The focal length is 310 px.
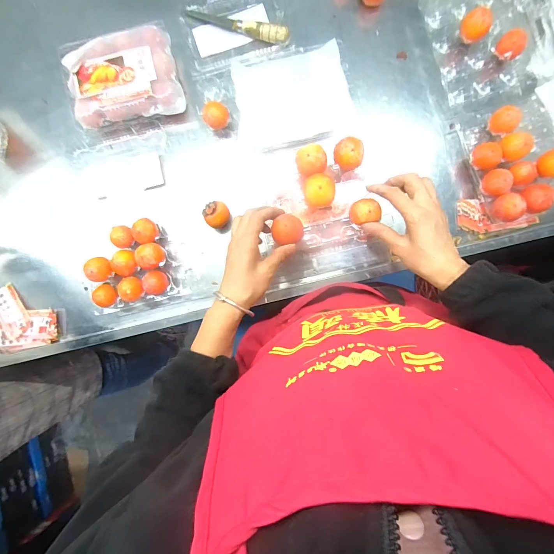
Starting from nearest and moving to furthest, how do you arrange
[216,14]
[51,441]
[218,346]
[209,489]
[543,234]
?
[209,489] → [218,346] → [543,234] → [216,14] → [51,441]

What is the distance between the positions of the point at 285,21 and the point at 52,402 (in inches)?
35.80

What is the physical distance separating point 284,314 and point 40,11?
73.7 centimetres

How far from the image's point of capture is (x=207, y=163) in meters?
0.580

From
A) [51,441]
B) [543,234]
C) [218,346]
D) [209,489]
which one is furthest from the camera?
[51,441]

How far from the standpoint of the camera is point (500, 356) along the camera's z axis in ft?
0.744

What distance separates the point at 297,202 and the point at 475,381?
0.372 meters

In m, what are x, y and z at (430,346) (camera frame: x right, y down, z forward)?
(0.117, 0.053, 0.238)

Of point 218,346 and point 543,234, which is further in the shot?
point 543,234

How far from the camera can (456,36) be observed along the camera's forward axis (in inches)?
21.15

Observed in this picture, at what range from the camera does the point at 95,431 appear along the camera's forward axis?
1448mm

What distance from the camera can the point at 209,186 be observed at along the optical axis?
1.924 feet

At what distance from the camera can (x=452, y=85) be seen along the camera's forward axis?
545 millimetres

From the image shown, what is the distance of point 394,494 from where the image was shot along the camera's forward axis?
13.5 centimetres

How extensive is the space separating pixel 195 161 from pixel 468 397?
1.816 feet

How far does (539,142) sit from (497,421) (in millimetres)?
590

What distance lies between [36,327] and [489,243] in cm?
81.4

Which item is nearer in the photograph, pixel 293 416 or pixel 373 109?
pixel 293 416

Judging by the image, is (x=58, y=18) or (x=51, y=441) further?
(x=51, y=441)

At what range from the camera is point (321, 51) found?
0.493 m

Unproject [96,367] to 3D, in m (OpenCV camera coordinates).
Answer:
(-0.495, 0.246, 0.853)

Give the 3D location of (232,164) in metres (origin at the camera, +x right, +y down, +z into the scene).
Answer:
(-0.085, -0.212, 0.587)

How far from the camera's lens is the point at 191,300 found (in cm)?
60.1
